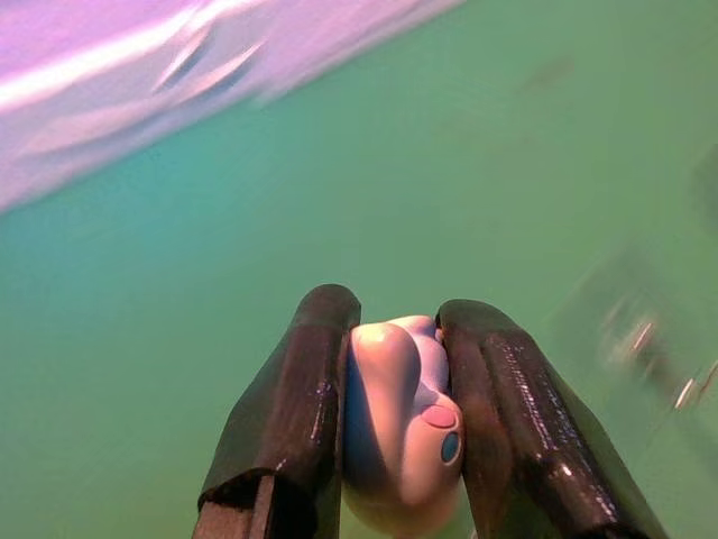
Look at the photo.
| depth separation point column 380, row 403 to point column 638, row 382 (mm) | 62 |
